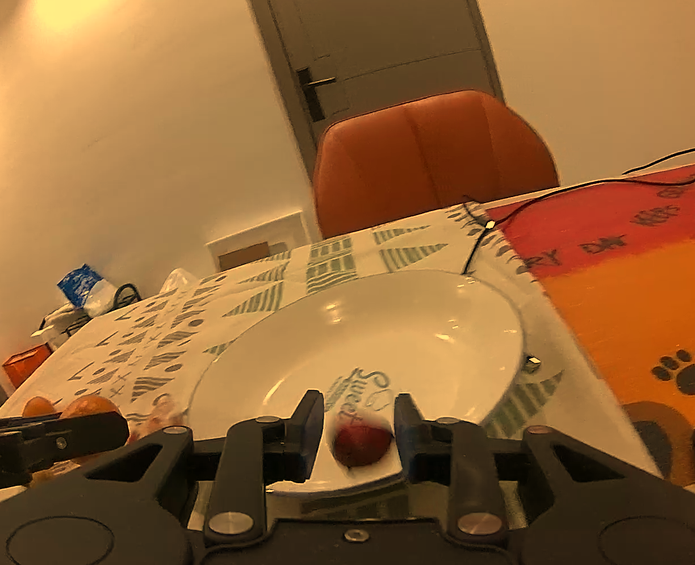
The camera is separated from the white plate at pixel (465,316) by 0.27 m.
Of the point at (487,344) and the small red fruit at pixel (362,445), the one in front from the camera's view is the small red fruit at pixel (362,445).
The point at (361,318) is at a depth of 0.32 m.
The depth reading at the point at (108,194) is 1.78 m.
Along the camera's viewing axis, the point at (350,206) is 0.77 m out.
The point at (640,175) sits 0.49 m from the camera.
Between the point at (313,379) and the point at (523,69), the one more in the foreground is the point at (313,379).
